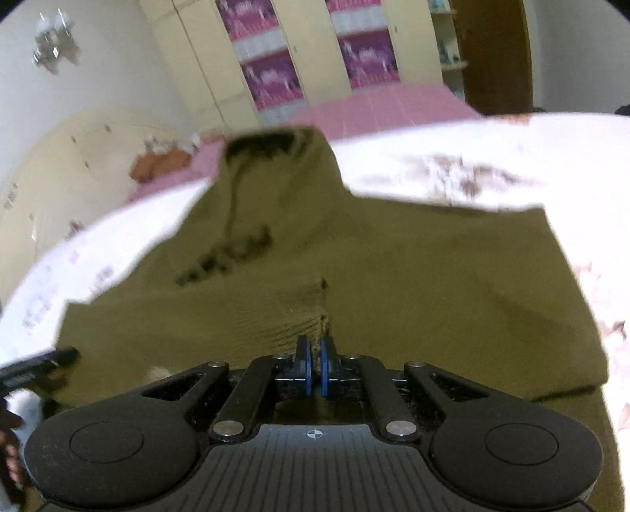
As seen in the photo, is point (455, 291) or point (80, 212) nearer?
point (455, 291)

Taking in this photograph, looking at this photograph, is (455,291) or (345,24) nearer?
(455,291)

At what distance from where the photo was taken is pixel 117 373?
158 millimetres

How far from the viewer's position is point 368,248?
0.730 ft

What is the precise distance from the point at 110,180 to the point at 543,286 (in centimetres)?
168.8

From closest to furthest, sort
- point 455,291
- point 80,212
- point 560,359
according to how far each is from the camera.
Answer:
point 560,359, point 455,291, point 80,212

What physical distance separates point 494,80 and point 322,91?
1.599 metres

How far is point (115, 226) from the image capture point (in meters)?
0.469

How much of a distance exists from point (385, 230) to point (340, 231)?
0.040 metres

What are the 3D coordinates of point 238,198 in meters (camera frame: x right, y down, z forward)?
(-0.100, -0.093, 0.351)

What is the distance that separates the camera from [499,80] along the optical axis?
1.847 m

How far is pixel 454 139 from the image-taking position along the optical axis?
351 mm

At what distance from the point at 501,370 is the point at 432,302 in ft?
0.203

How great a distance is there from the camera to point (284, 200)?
31.2 centimetres

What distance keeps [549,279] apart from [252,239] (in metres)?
0.251

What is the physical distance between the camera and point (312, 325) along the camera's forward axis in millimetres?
155

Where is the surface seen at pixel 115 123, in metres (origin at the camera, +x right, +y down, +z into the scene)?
(-1.142, -0.843, 1.204)

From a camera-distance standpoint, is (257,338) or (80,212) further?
(80,212)

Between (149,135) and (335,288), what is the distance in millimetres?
1897

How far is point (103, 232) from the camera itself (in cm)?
47.1

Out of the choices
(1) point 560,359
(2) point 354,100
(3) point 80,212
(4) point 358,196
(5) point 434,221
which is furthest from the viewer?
(2) point 354,100

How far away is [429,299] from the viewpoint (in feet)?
0.580

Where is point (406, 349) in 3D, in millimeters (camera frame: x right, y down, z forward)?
(50, 43, 157)
